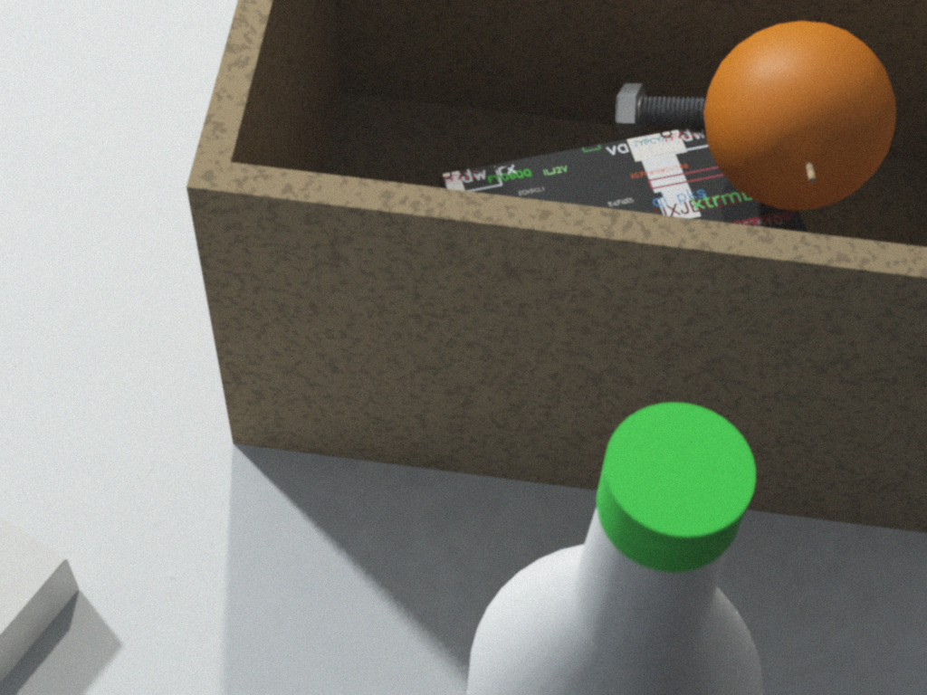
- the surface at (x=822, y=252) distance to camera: 51.7 centimeters
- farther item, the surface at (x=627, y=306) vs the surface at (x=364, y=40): the surface at (x=364, y=40)
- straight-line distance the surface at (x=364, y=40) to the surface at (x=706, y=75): 15.2 centimeters
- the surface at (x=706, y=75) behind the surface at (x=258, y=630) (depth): 9.8 centimeters
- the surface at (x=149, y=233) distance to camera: 72.1 centimeters
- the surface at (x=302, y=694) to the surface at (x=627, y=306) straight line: 19.4 centimeters
